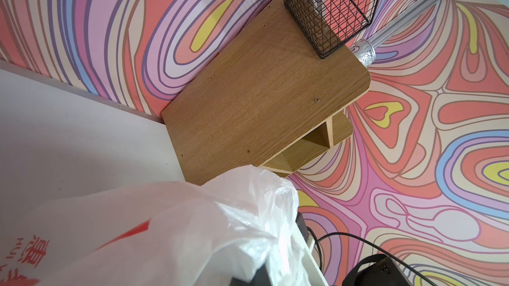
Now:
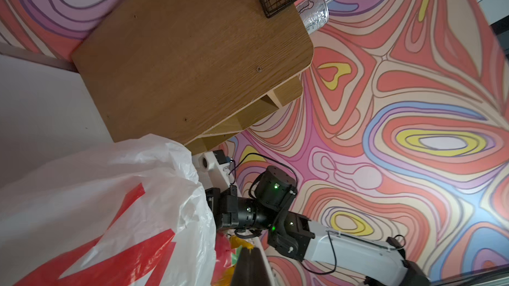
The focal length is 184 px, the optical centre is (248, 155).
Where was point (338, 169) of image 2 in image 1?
[410, 214]
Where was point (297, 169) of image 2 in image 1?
[357, 214]
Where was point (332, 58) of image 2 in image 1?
[378, 99]
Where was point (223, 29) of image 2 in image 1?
[282, 74]
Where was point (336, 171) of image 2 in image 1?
[408, 217]
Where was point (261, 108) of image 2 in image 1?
[310, 149]
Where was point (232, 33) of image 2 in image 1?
[290, 76]
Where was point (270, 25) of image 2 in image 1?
[325, 64]
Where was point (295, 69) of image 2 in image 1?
[353, 95]
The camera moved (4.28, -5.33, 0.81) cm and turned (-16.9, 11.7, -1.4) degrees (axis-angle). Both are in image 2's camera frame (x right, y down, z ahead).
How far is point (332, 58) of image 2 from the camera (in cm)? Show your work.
Same point in image 1: (378, 99)
Lens distortion: small, but non-square pixels can throw off triangulation
Depth by eye ≈ 63.6 cm
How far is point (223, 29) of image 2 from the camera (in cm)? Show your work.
Same point in image 1: (282, 74)
Lens distortion: small, but non-square pixels can throw off triangulation
Depth by eye ≈ 29.6 cm
